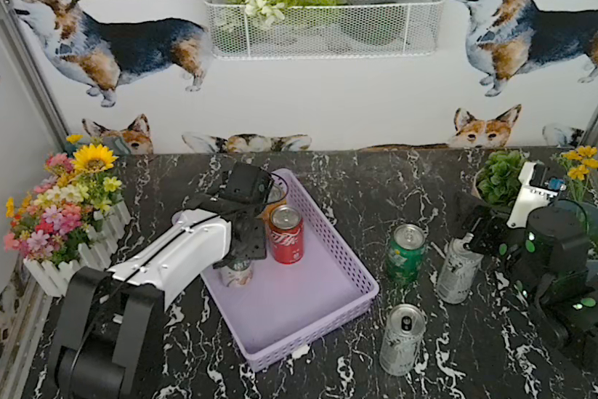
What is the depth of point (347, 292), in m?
1.00
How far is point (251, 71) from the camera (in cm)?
111.1
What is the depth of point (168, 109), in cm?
118.5
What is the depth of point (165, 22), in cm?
102.7
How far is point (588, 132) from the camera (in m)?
1.24
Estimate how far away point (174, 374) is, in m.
0.91
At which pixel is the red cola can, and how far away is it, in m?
(287, 222), 0.975 m
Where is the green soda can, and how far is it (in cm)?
(405, 256), 95.5 cm
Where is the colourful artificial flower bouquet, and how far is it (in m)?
(51, 223), 0.893 m
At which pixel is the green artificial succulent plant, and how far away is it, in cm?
(500, 179), 99.8 cm
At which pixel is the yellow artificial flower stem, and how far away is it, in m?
(578, 161), 0.964 m
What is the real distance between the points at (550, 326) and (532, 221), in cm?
12.0
